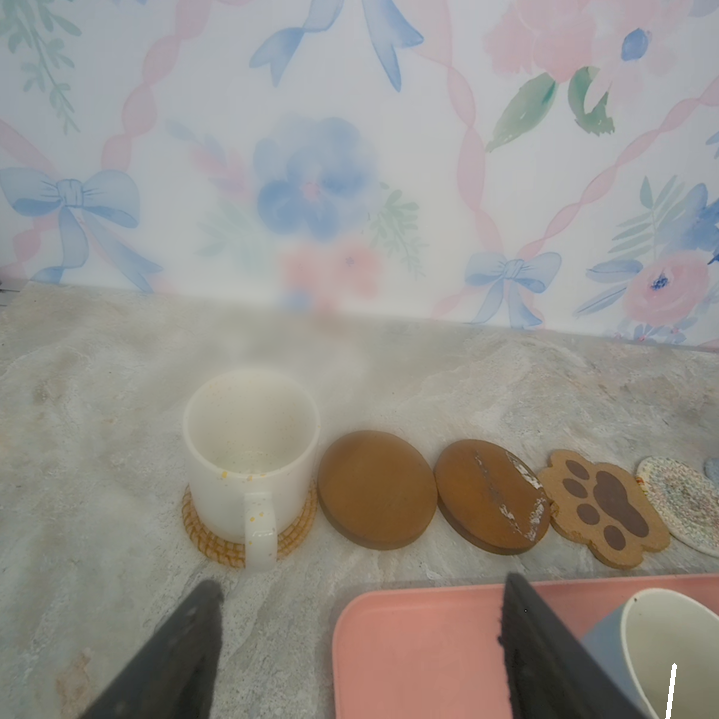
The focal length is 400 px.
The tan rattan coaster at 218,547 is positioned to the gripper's left.
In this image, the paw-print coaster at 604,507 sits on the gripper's right.
